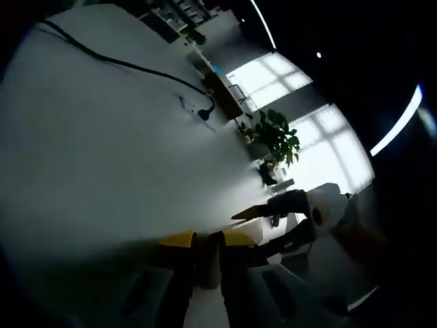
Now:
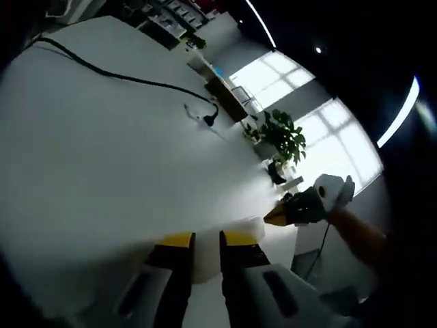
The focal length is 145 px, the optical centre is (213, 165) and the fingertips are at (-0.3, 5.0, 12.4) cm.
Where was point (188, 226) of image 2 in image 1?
[184, 225]
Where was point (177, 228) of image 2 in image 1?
[173, 227]
